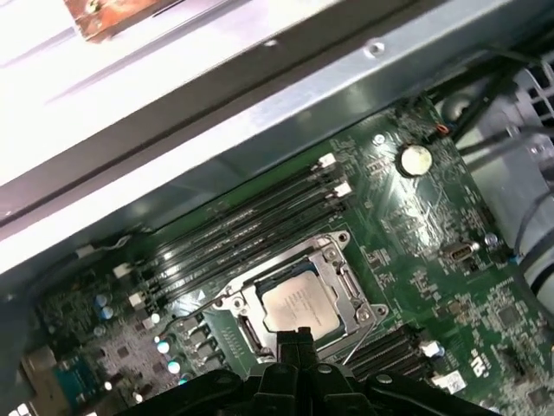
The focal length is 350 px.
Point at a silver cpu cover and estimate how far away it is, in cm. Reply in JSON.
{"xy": [306, 286], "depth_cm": 22.3}
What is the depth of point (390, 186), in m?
0.230
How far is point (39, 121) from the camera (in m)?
0.254
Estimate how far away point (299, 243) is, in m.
0.229
